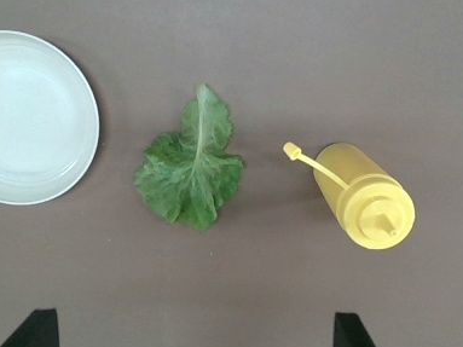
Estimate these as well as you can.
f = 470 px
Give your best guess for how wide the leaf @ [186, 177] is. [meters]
0.140 m.
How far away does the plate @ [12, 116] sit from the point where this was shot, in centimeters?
54.3 cm.
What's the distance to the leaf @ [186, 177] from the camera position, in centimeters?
54.4 cm.
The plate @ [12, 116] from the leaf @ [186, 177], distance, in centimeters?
21.5 cm.
